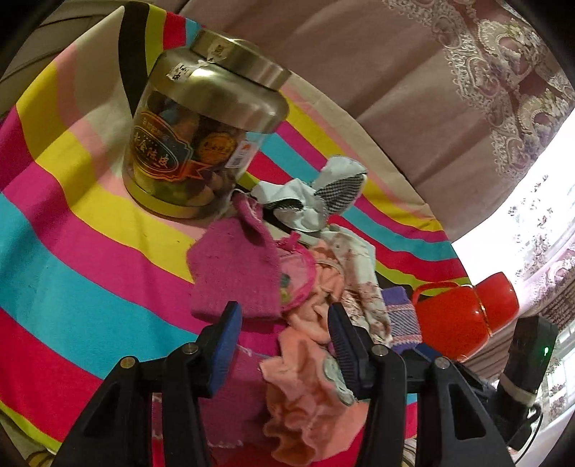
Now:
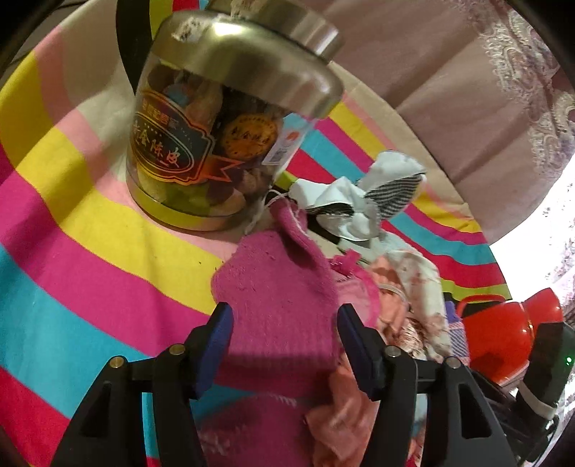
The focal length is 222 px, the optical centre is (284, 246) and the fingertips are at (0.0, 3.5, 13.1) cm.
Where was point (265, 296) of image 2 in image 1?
[225, 264]
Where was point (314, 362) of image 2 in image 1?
[261, 312]
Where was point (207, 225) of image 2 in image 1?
[185, 213]
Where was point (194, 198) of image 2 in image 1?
[176, 192]
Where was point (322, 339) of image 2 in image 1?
[267, 295]
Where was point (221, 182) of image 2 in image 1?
[196, 179]
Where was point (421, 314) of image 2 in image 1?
[355, 284]
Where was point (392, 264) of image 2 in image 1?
[328, 243]
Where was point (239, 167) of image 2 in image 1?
[208, 169]
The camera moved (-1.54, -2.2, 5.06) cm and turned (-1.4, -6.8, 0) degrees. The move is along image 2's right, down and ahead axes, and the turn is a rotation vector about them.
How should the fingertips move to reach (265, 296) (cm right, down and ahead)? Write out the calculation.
Match in image 1: (225, 264)
Lens distortion: small
With the camera's turn undone = (225, 264) rotated by (1.4, 6.8, 0) degrees = (253, 258)
Shift in y = 258 - 296 = -38 px
Pixels from centre = 258 - 246 = 12 px
Depth = (focal length * move down - pixels from centre * move ahead) / shift = (222 * (-2.2) - 12 * 5.06) / (-38) = (-488.4 - 60.72) / (-38) = -549.12 / (-38) = 14.5 cm
Right of the camera = (x - centre x) * depth / focal length = (265 - 284) * 14.5 / 222 = -1.2 cm
Down from the camera = (y - centre y) * depth / focal length = (296 - 246) * 14.5 / 222 = 3.3 cm
Offset = (right, down, depth) - fingertips = (-1.2, 3.3, 14.5) - (0.0, 3.5, 13.1) = (-1.2, -0.2, 1.4) cm
Between the fingers? maybe
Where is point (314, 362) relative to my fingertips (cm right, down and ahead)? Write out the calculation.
Match in image 1: (261, 312)
Lens distortion: too large to triangulate
Depth: about 11.6 cm
Right of the camera: about 1.7 cm
Down from the camera: about 6.7 cm
Offset = (right, down, depth) - fingertips = (1.7, 6.7, 11.6) - (0.0, 3.5, 13.1) = (1.7, 3.2, -1.5) cm
Between the fingers? no
